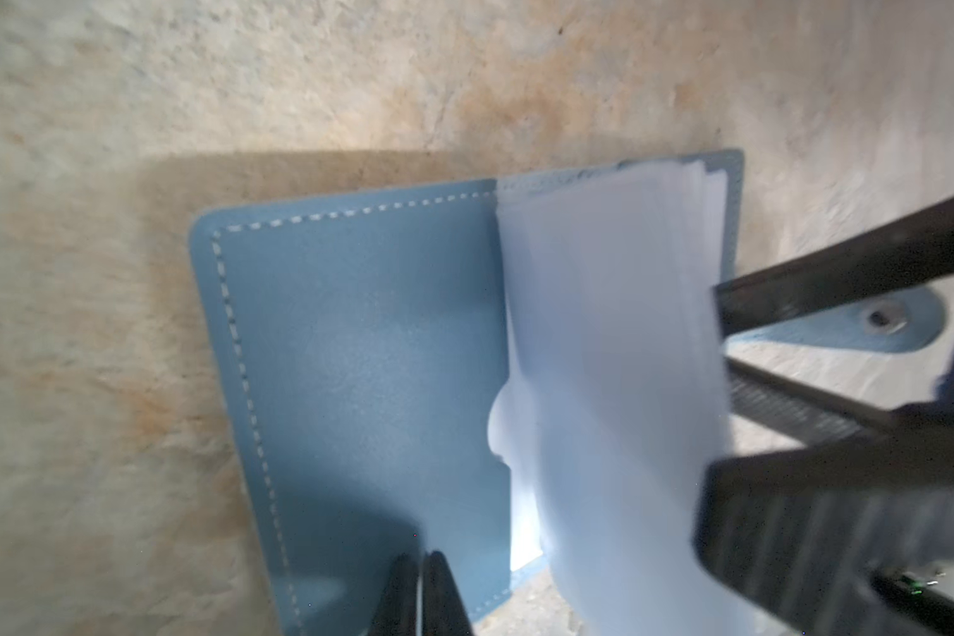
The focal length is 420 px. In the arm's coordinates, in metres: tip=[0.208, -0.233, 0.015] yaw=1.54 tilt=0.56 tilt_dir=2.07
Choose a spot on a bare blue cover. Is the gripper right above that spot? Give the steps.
Bare blue cover: at (357, 356)
Going straight down, the gripper lands at: (392, 548)
Offset right in the image ~ -0.009 m
Offset up in the image ~ 0.048 m
Image right, in the arm's axes = (cos(yaw), sin(yaw)) = (cos(1.54), sin(1.54)) = (0.031, 1.000)
Image up, in the arm's axes = (-sin(yaw), cos(yaw)) = (-1.000, 0.031)
Move = offset right * image right + offset up * image up = -0.009 * (0.031, 1.000) + 0.048 * (-1.000, 0.031) = (-0.048, -0.008) m
Target = tip + move = (0.208, -0.233) + (-0.048, -0.008) = (0.160, -0.241) m
Length of the move = sqrt((-0.048)**2 + (-0.008)**2) = 0.049 m
Lined up (within 0.02 m)? 0.049 >= 0.02, so no
